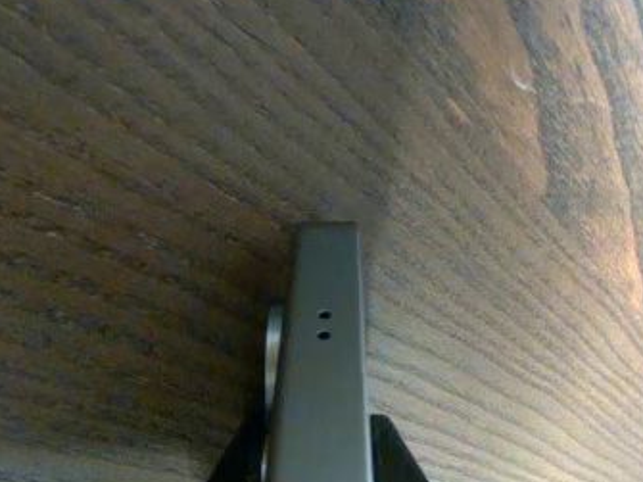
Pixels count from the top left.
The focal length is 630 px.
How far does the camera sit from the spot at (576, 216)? 12.2 centimetres.
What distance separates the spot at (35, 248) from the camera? 6.6 centimetres.
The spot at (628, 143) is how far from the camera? 12.1 centimetres.
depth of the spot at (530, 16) 9.0 centimetres.
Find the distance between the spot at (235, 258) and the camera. 8.1 centimetres.
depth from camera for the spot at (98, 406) 7.9 centimetres.
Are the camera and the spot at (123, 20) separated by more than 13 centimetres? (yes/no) No.
